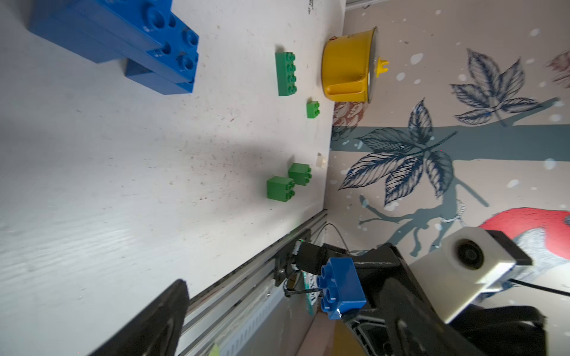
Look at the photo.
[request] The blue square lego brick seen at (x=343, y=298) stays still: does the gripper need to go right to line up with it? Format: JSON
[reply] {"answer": true}
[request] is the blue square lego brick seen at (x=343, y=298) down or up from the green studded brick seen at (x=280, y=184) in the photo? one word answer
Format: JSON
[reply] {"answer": "down"}
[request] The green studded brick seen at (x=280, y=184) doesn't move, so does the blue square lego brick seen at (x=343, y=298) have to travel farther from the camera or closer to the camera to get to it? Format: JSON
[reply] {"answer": "farther"}
